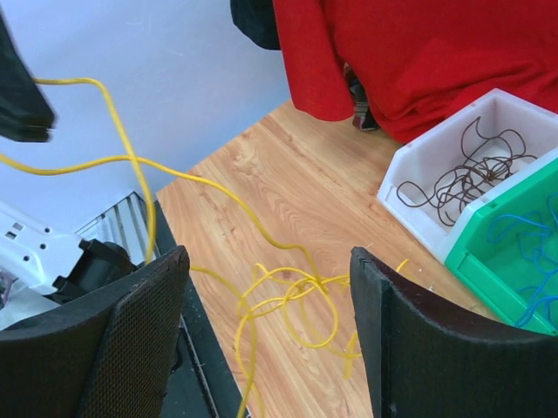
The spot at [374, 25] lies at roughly 40.0 cm from the camera.
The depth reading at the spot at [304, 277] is 46.5 cm.
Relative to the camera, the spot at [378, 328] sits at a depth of 10.1 cm.
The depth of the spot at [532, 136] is 39.5 cm.
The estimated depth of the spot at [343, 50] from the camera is 41.1 cm.
